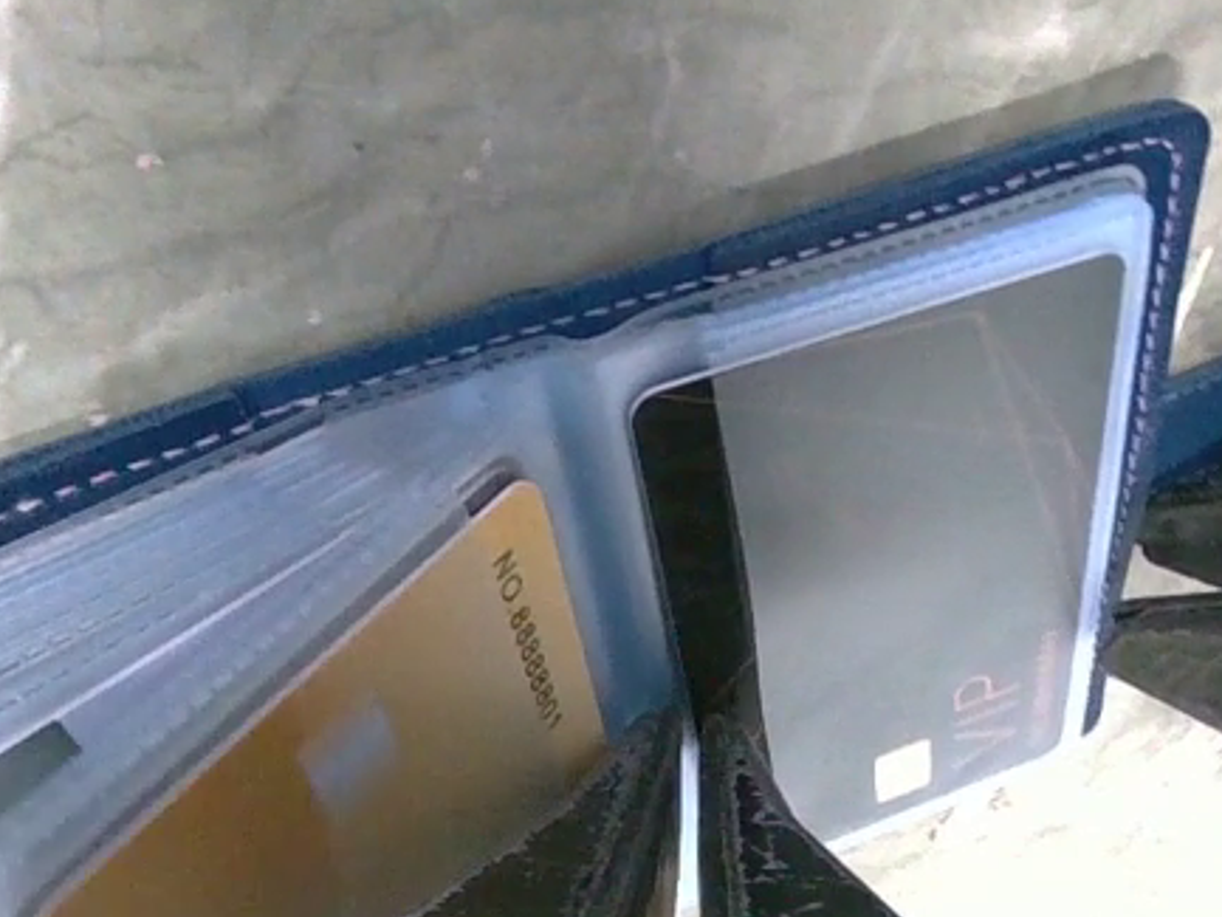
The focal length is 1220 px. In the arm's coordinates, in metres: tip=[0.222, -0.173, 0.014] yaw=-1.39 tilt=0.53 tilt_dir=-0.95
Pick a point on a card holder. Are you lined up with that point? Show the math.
Card holder: at (221, 545)
Going straight down, the gripper lands at: (685, 735)
Error right in the picture ≈ -0.044 m
Error up in the picture ≈ 0.042 m
Picture right, in the arm's axes = (cos(yaw), sin(yaw)) = (cos(-1.39), sin(-1.39)) = (0.180, -0.984)
Picture up, in the arm's axes = (-sin(yaw), cos(yaw)) = (0.984, 0.180)
Move = error right * picture right + error up * picture up = -0.044 * (0.180, -0.984) + 0.042 * (0.984, 0.180) = (0.033, 0.051) m
New position = tip + move = (0.222, -0.173) + (0.033, 0.051) = (0.255, -0.122) m
Distance to move = sqrt(0.033^2 + 0.051^2) = 0.061 m
Lined up (within 0.02 m)? 0.061 >= 0.02, so no
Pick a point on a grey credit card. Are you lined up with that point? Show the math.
Grey credit card: at (927, 534)
Going straight down, the gripper lands at: (685, 735)
Error right in the picture ≈ 0.031 m
Error up in the picture ≈ 0.022 m
Picture right, in the arm's axes = (cos(yaw), sin(yaw)) = (cos(-1.39), sin(-1.39)) = (0.180, -0.984)
Picture up, in the arm's axes = (-sin(yaw), cos(yaw)) = (0.984, 0.180)
Move = error right * picture right + error up * picture up = 0.031 * (0.180, -0.984) + 0.022 * (0.984, 0.180) = (0.027, -0.027) m
New position = tip + move = (0.222, -0.173) + (0.027, -0.027) = (0.249, -0.200) m
Distance to move = sqrt(0.027^2 + (-0.027)^2) = 0.038 m
Lined up (within 0.02 m)? 0.038 >= 0.02, so no
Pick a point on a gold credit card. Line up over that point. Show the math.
Gold credit card: at (365, 760)
Going straight down, the gripper lands at: (685, 735)
Error right in the picture ≈ -0.036 m
Error up in the picture ≈ 0.012 m (as if seen from straight overhead; perspective puts the point's pixel below the landing spot)
Picture right, in the arm's axes = (cos(yaw), sin(yaw)) = (cos(-1.39), sin(-1.39)) = (0.180, -0.984)
Picture up, in the arm's axes = (-sin(yaw), cos(yaw)) = (0.984, 0.180)
Move = error right * picture right + error up * picture up = -0.036 * (0.180, -0.984) + 0.012 * (0.984, 0.180) = (0.005, 0.038) m
New position = tip + move = (0.222, -0.173) + (0.005, 0.038) = (0.227, -0.135) m
Distance to move = sqrt(0.005^2 + 0.038^2) = 0.038 m
Lined up before the move (within 0.02 m)? 0.038 >= 0.02, so no
